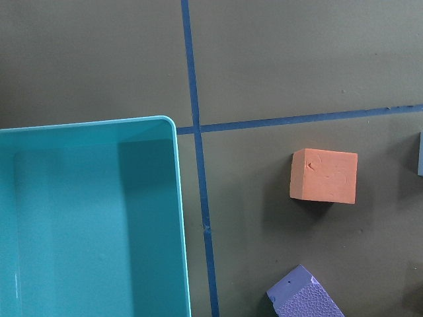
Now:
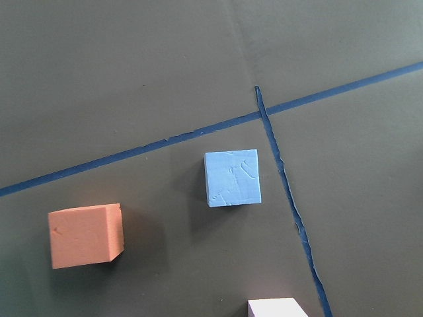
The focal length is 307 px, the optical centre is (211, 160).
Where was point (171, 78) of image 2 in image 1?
[402, 54]
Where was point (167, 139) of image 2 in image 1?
[389, 107]
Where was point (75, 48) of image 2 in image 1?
[320, 10]
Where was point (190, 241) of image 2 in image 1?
[395, 206]
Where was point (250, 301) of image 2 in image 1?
out of view
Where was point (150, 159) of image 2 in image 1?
[371, 123]
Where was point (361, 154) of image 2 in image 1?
out of view
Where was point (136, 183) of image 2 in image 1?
[355, 142]
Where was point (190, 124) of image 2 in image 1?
[413, 99]
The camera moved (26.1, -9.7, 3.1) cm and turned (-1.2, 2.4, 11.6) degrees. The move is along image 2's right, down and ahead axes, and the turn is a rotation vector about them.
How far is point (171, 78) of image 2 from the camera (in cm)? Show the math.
Match in image 1: (402, 54)
Lens distortion: small
With the camera's turn undone = (402, 54) rotated by (1.2, -2.4, -11.6) degrees = (361, 15)
Shift in x = 361 − 171 = 190 px
Pixels from centre = 361 − 211 = 150 px
Depth = (focal length × move right − pixels from centre × move ahead) / shift = (307 × 26.1 − 150 × 3.1) / 190 = (8012.7 − 465) / 190 = 7547.7 / 190 = 39.7 cm
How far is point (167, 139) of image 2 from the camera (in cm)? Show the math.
Match in image 1: (389, 107)
Lens distortion: small
With the camera's turn undone = (389, 107) rotated by (1.2, -2.4, -11.6) degrees = (359, 69)
Shift in x = 359 − 167 = 192 px
Pixels from centre = 359 − 211 = 148 px
Depth = (focal length × move right − pixels from centre × move ahead) / shift = (307 × 26.1 − 148 × 3.1) / 192 = (8012.7 − 458.8) / 192 = 7553.9 / 192 = 39.3 cm
